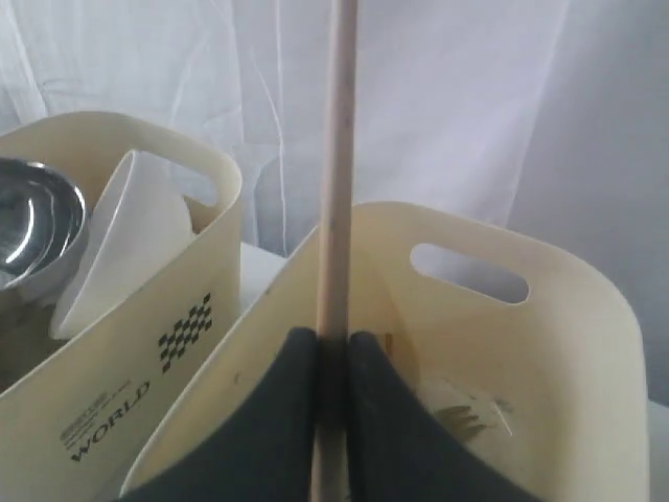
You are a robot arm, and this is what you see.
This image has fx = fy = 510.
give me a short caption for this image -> Gripper over cream storage bins
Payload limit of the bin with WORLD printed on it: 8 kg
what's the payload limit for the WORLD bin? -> The WORLD bin's payload limit is 8 kg.
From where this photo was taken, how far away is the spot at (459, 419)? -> Close to 38.2 centimeters.
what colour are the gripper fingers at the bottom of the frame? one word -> Black
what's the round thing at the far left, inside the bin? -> It's a shiny metal bowl.
